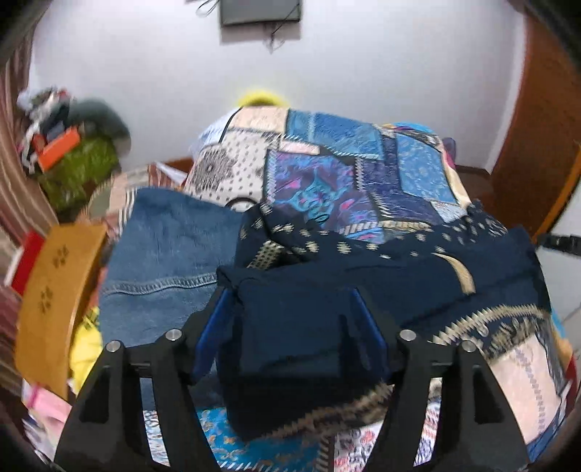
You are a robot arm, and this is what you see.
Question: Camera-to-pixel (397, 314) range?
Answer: 0.143 m

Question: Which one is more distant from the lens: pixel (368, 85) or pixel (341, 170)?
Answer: pixel (368, 85)

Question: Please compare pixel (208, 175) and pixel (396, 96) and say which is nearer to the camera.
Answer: pixel (208, 175)

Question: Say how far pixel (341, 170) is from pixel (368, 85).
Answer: 1.001 m

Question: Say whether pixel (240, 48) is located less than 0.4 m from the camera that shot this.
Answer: no

